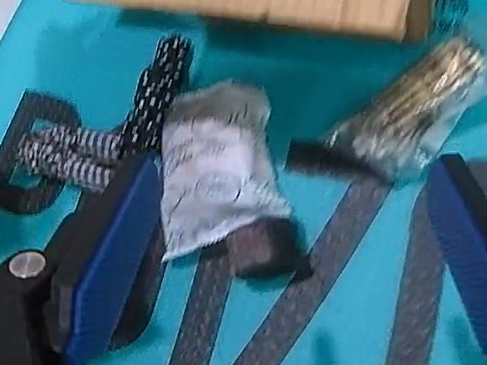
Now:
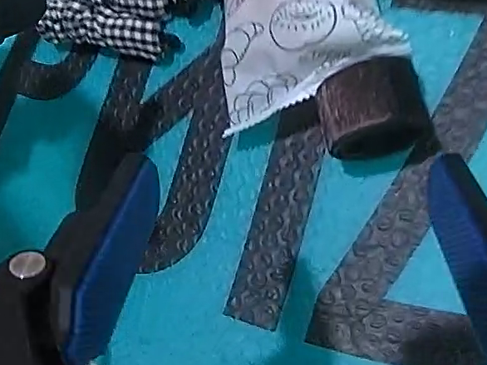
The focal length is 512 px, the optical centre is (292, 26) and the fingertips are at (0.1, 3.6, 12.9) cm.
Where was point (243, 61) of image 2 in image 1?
[176, 209]
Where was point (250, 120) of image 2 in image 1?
[181, 249]
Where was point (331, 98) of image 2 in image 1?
[236, 241]
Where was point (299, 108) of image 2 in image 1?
[214, 246]
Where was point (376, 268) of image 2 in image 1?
[268, 353]
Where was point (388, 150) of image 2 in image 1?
[277, 275]
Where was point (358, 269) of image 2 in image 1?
[256, 353]
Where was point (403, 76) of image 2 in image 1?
[285, 231]
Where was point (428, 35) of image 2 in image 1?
[308, 195]
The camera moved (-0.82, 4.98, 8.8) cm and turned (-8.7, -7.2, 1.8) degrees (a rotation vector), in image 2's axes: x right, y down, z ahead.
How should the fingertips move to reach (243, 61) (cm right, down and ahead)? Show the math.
Match in image 1: (176, 209)
Lens distortion: too large to triangulate
Estimated depth ≈ 21.0 cm
Right of the camera = (x - centre x) · depth / focal length = (243 - 292) · 21.0 / 512 = -2.0 cm
Down from the camera = (y - centre y) · depth / focal length = (61 - 26) · 21.0 / 512 = 1.4 cm
Offset = (right, down, depth) - fingertips = (-2.0, 1.4, 21.0) - (0.1, 3.6, 12.9) = (-2.1, -2.2, 8.1) cm
Would closing now pinch that exact spot? no
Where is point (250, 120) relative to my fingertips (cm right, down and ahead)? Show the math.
Match in image 1: (181, 249)
Lens distortion: too large to triangulate
Estimated depth ≈ 21.0 cm
Right of the camera = (x - centre x) · depth / focal length = (250 - 292) · 21.0 / 512 = -1.7 cm
Down from the camera = (y - centre y) · depth / focal length = (120 - 26) · 21.0 / 512 = 3.9 cm
Offset = (right, down, depth) - fingertips = (-1.7, 3.9, 21.0) - (0.1, 3.6, 12.9) = (-1.8, 0.3, 8.1) cm
Would closing now pinch that exact spot? no
